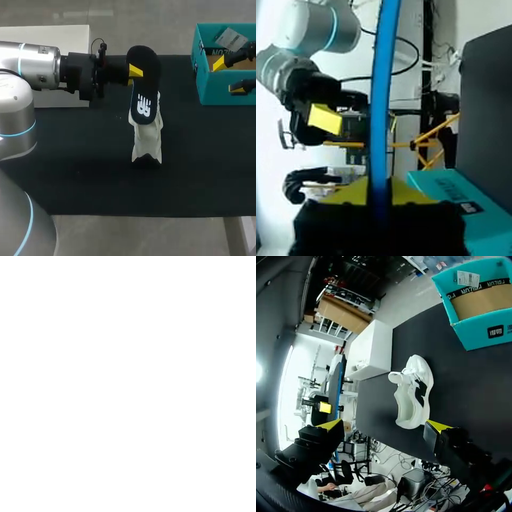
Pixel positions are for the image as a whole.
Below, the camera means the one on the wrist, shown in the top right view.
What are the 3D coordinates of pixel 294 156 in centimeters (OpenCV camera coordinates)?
(-119.2, 40.5, 325.2)

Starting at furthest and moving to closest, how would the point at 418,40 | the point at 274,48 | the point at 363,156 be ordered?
the point at 418,40
the point at 363,156
the point at 274,48

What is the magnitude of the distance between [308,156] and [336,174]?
1.868ft

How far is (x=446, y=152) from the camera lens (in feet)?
8.209

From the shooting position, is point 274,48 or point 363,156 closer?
point 274,48

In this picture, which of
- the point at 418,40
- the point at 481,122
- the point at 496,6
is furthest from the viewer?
the point at 418,40

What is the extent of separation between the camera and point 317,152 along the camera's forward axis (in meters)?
3.264

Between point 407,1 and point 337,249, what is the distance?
136.92 inches

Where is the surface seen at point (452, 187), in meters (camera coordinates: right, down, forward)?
(0.183, 0.163, 0.649)

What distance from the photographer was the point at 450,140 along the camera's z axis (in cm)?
246.5

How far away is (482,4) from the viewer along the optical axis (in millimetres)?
1865

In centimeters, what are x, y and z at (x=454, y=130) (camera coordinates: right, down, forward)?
(72.8, 4.3, 256.5)

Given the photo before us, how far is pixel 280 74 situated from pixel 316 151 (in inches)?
117.15

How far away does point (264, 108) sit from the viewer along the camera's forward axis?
10.068ft

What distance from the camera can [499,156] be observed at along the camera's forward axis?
545 mm

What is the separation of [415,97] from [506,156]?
283.2 centimetres

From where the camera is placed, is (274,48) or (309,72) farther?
(274,48)

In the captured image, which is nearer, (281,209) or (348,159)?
(348,159)

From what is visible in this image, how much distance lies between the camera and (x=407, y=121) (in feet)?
10.949

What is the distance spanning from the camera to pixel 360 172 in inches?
123.06

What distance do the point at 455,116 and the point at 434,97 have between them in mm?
280

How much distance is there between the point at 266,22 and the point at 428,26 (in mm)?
2203

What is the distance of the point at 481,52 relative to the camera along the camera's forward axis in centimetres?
62.2
